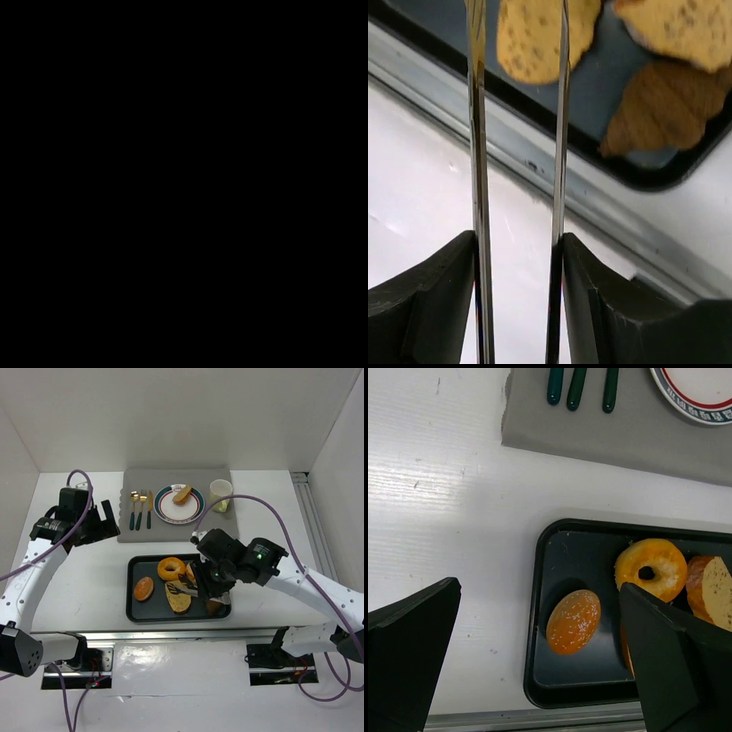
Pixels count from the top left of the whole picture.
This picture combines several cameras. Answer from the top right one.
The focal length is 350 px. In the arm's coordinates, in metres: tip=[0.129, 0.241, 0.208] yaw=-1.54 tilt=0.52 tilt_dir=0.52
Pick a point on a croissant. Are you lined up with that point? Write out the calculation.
Croissant: at (662, 111)
Going straight down, the gripper lands at: (582, 133)
Gap right in the picture ~ 0.062 m
Gap up in the picture ~ 0.032 m
Picture right, in the arm's axes = (cos(yaw), sin(yaw)) = (cos(-1.54), sin(-1.54)) = (0.031, -1.000)
Picture up, in the arm's axes = (-sin(yaw), cos(yaw)) = (1.000, 0.031)
Move = gap right * picture right + gap up * picture up = 0.062 * (0.031, -1.000) + 0.032 * (1.000, 0.031) = (0.034, -0.061) m
Goal = tip + move = (0.129, 0.241) + (0.034, -0.061) = (0.163, 0.180) m
Distance to move = sqrt(0.034**2 + (-0.061)**2) = 0.070 m
Lined up (within 0.02 m)? 0.070 >= 0.02, so no
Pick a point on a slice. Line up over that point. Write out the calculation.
Slice: at (528, 27)
Going straight down, the gripper lands at: (582, 133)
Gap right in the picture ~ -0.041 m
Gap up in the picture ~ 0.087 m
Picture right, in the arm's axes = (cos(yaw), sin(yaw)) = (cos(-1.54), sin(-1.54)) = (0.031, -1.000)
Picture up, in the arm's axes = (-sin(yaw), cos(yaw)) = (1.000, 0.031)
Move = gap right * picture right + gap up * picture up = -0.041 * (0.031, -1.000) + 0.087 * (1.000, 0.031) = (0.086, 0.044) m
Goal = tip + move = (0.129, 0.241) + (0.086, 0.044) = (0.215, 0.285) m
Distance to move = sqrt(0.086**2 + 0.044**2) = 0.097 m
Already lined up (within 0.02 m)? 0.097 >= 0.02, so no
